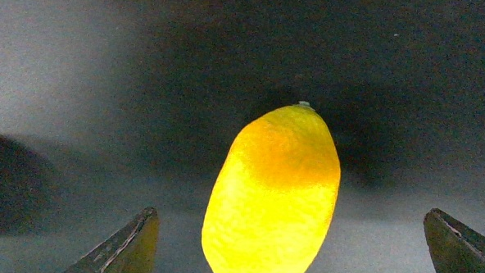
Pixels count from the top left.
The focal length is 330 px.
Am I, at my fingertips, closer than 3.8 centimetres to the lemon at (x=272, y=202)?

yes

